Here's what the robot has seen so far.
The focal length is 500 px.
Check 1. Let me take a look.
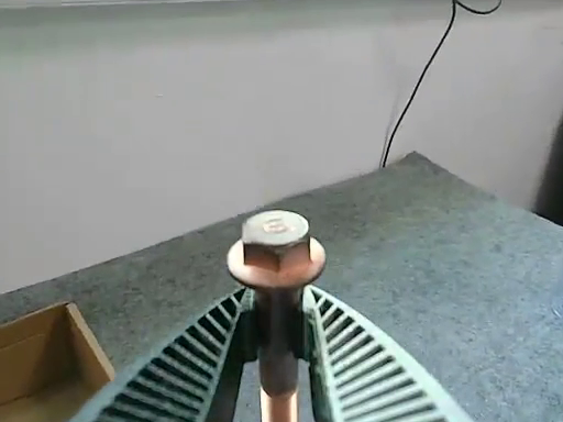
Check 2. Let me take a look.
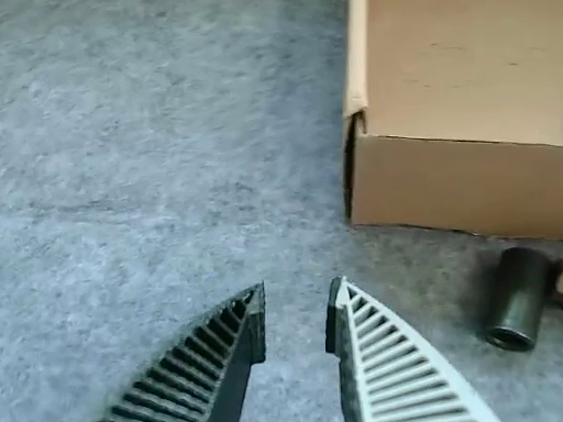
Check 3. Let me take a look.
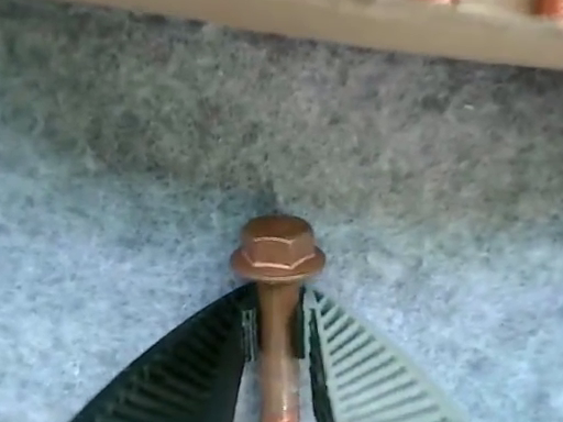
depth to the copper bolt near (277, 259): 105 mm.
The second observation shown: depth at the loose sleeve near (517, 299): 168 mm.
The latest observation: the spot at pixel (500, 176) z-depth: 113 mm.
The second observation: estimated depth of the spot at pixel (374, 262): 190 mm.
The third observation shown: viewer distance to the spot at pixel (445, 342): 127 mm.
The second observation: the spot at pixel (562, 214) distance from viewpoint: 174 mm.
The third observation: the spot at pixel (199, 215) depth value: 117 mm.
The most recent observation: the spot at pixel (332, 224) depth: 118 mm.
